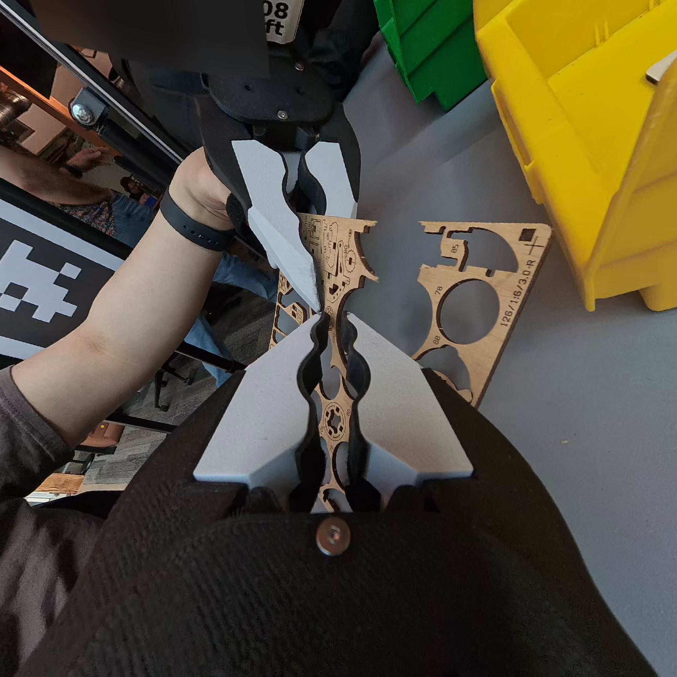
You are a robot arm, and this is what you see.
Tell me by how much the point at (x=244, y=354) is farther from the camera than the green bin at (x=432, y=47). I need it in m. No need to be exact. approximately 1.70 meters
